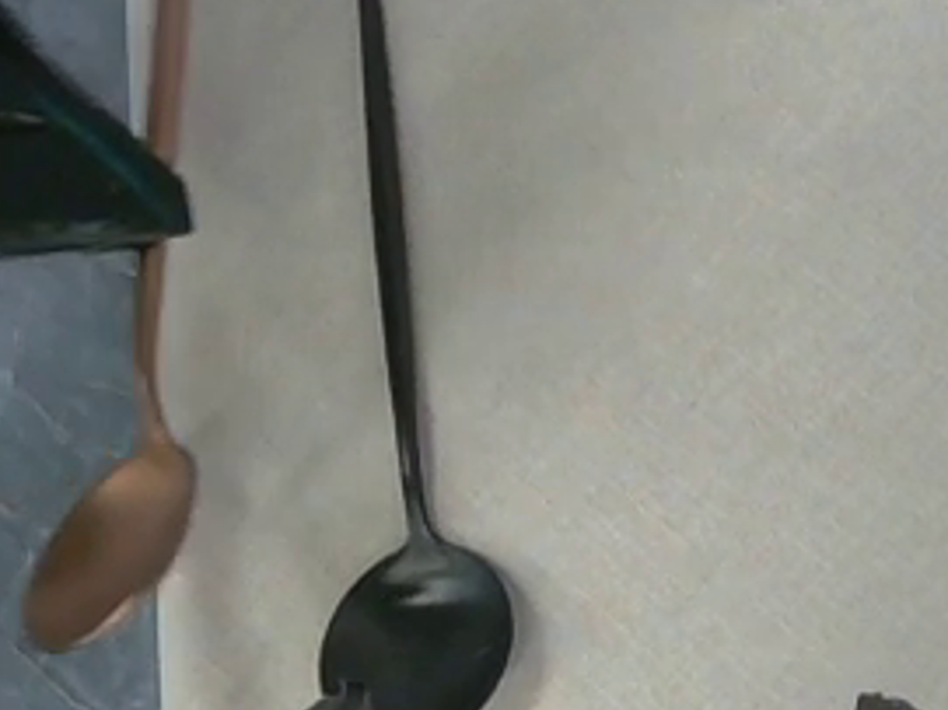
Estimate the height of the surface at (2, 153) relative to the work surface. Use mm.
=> It's 107 millimetres up.
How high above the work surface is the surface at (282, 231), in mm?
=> Its height is 0 millimetres.
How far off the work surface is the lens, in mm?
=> The camera is at 321 millimetres.
